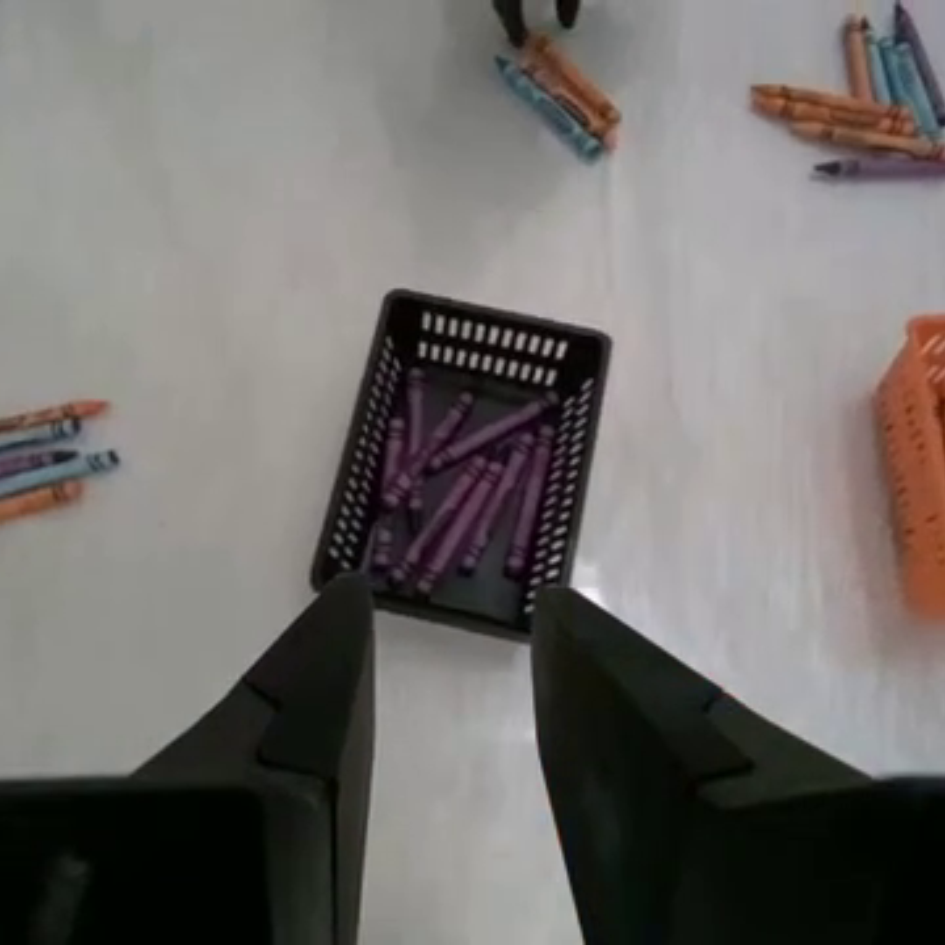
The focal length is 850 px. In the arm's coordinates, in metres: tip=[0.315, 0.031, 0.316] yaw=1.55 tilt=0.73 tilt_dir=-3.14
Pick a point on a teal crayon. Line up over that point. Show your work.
Teal crayon: at (56, 431)
Spot straight below the gripper: (408, 753)
Gap right in the picture ≈ -0.185 m
Gap up in the picture ≈ 0.161 m
Picture right, in the arm's axes = (cos(yaw), sin(yaw)) = (cos(1.55), sin(1.55)) = (0.021, 1.000)
Picture up, in the arm's axes = (-sin(yaw), cos(yaw)) = (-1.000, 0.021)
Move = gap right × picture right + gap up × picture up = -0.185 × (0.021, 1.000) + 0.161 × (-1.000, 0.021) = (-0.165, -0.182) m
New position = tip + move = (0.315, 0.031) + (-0.165, -0.182) = (0.150, -0.151) m
Length of the move = √((-0.165)² + (-0.182)²) = 0.246 m
Lined up before the move (within 0.02 m)? 0.246 ≥ 0.02, so no
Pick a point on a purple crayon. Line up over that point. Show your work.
Purple crayon: at (544, 431)
Spot straight below the gripper: (408, 753)
Gap right in the picture ≈ 0.072 m
Gap up in the picture ≈ 0.158 m
Picture right, in the arm's axes = (cos(yaw), sin(yaw)) = (cos(1.55), sin(1.55)) = (0.021, 1.000)
Picture up, in the arm's axes = (-sin(yaw), cos(yaw)) = (-1.000, 0.021)
Move = gap right × picture right + gap up × picture up = 0.072 × (0.021, 1.000) + 0.158 × (-1.000, 0.021) = (-0.156, 0.075) m
New position = tip + move = (0.315, 0.031) + (-0.156, 0.075) = (0.159, 0.106) m
Length of the move = √((-0.156)² + 0.075²) = 0.173 m
Lined up before the move (within 0.02 m)? 0.173 ≥ 0.02, so no
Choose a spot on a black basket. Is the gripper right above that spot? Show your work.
Black basket: at (492, 353)
Spot straight below the gripper: (408, 753)
Gap right in the picture ≈ 0.044 m
Gap up in the picture ≈ 0.194 m
Picture right, in the arm's axes = (cos(yaw), sin(yaw)) = (cos(1.55), sin(1.55)) = (0.021, 1.000)
Picture up, in the arm's axes = (-sin(yaw), cos(yaw)) = (-1.000, 0.021)
Move = gap right × picture right + gap up × picture up = 0.044 × (0.021, 1.000) + 0.194 × (-1.000, 0.021) = (-0.193, 0.048) m
New position = tip + move = (0.315, 0.031) + (-0.193, 0.048) = (0.122, 0.079) m
Length of the move = √((-0.193)² + 0.048²) = 0.199 m
Lined up (within 0.02 m)? 0.199 ≥ 0.02, so no
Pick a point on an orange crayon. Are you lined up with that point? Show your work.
Orange crayon: at (56, 497)
Spot straight below the gripper: (408, 753)
Gap right in the picture ≈ -0.182 m
Gap up in the picture ≈ 0.124 m
Picture right, in the arm's axes = (cos(yaw), sin(yaw)) = (cos(1.55), sin(1.55)) = (0.021, 1.000)
Picture up, in the arm's axes = (-sin(yaw), cos(yaw)) = (-1.000, 0.021)
Move = gap right × picture right + gap up × picture up = -0.182 × (0.021, 1.000) + 0.124 × (-1.000, 0.021) = (-0.128, -0.179) m
New position = tip + move = (0.315, 0.031) + (-0.128, -0.179) = (0.187, -0.148) m
Length of the move = √((-0.128)² + (-0.179)²) = 0.220 m
Lined up (within 0.02 m)? 0.220 ≥ 0.02, so no
